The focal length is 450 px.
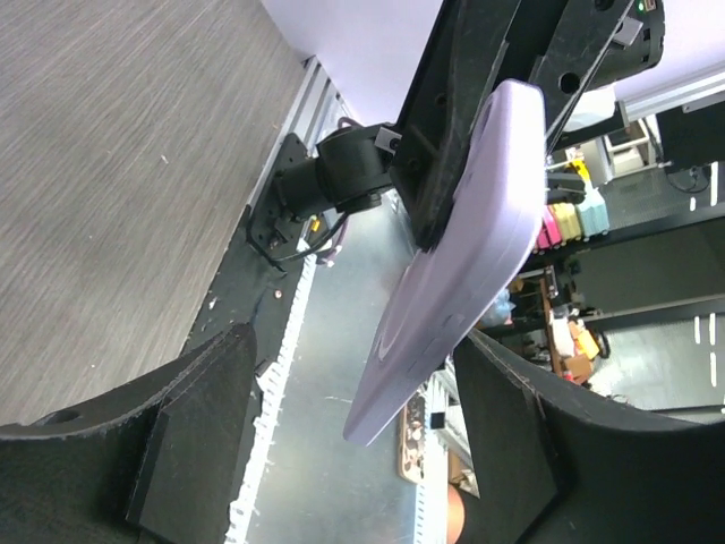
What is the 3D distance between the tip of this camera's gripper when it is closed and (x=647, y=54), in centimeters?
22.8

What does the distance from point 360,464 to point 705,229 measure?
207.02 inches

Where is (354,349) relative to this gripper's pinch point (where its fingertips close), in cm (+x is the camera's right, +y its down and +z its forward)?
(-1.0, 8.5, 46.0)

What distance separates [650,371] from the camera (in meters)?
3.810

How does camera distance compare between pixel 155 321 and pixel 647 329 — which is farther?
pixel 647 329

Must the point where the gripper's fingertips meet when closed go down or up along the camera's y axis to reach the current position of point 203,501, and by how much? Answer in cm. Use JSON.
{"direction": "down", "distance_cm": 3.2}

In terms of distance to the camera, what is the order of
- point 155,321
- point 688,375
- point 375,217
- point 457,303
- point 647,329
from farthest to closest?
point 647,329, point 688,375, point 375,217, point 155,321, point 457,303

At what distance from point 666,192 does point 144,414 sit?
19.130ft

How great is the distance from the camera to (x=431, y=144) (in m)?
0.189

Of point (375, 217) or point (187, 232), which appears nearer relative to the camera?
point (187, 232)

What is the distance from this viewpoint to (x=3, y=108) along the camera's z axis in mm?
290

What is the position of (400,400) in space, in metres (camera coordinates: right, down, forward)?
(0.013, 0.043, 0.153)

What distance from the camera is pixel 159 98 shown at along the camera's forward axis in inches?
16.16

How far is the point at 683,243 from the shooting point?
4.486 m

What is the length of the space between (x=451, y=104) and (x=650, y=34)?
0.156m

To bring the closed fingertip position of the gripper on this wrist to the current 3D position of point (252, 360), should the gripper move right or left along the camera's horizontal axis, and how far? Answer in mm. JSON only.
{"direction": "left", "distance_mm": 32}

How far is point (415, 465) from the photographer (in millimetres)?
670

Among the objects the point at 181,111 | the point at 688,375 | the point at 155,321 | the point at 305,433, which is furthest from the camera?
the point at 688,375

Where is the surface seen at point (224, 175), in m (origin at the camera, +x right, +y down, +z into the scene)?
(-0.146, -0.104, 0.465)

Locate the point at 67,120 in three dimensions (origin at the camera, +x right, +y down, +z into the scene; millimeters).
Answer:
(-220, -114, 326)

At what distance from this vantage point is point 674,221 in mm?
4564

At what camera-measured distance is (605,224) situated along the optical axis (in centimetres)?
472.0

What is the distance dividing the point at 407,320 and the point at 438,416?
2.260 feet

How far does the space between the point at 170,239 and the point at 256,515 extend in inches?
10.03

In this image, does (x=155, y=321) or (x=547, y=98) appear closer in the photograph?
(x=547, y=98)

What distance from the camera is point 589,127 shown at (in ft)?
1.603

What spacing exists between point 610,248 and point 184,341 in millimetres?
5267
